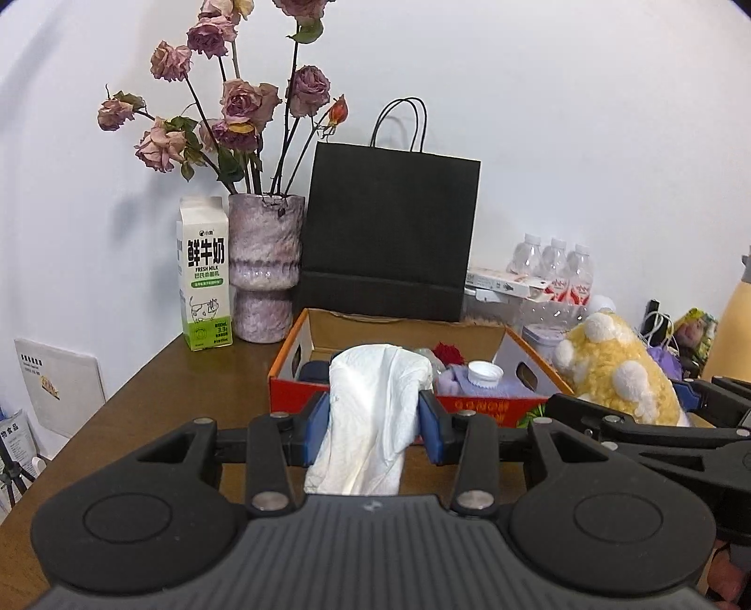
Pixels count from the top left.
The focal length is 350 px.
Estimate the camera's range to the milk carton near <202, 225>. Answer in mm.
around 453 millimeters
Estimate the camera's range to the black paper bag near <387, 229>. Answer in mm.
around 513 millimeters
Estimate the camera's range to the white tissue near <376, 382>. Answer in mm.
around 150 millimeters
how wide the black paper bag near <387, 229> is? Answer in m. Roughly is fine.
around 0.25 meters
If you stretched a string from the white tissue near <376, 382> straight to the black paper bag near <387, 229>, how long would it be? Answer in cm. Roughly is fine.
around 39 centimeters
